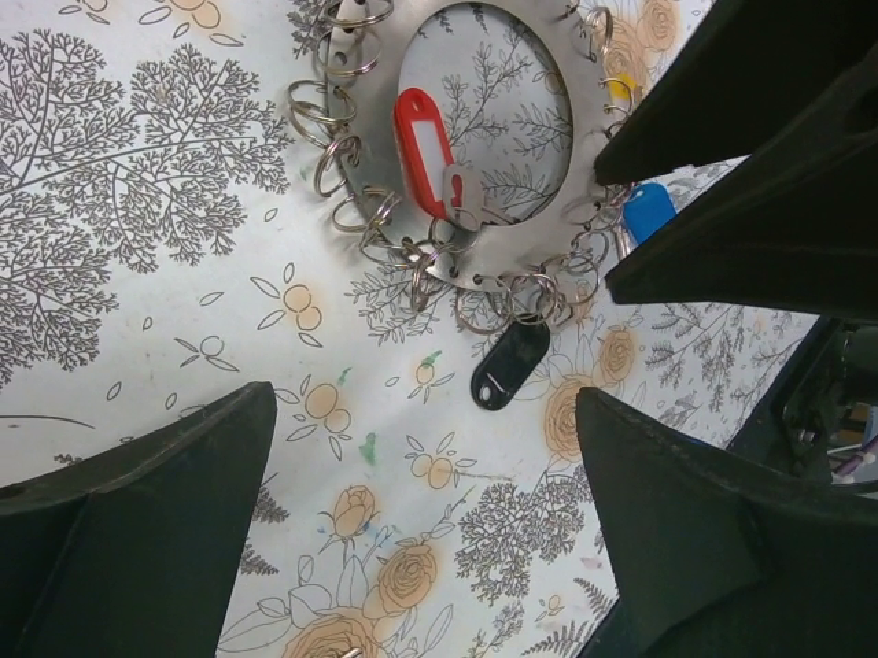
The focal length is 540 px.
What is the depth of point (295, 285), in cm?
18.0
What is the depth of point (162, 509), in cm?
8.9
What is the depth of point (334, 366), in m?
0.190
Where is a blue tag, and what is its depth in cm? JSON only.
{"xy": [648, 211], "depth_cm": 25.4}
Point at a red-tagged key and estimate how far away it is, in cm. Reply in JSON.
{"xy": [421, 136], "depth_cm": 19.8}
